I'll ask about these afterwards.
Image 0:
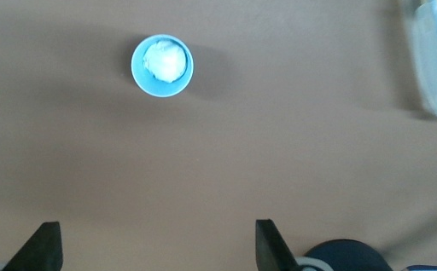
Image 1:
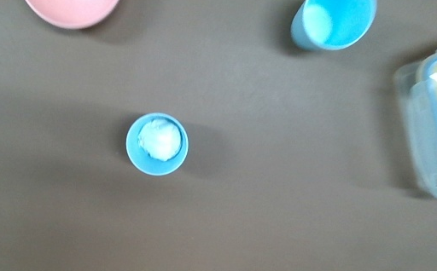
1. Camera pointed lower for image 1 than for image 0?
no
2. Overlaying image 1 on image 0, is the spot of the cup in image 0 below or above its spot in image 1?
above
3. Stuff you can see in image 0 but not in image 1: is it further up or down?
down
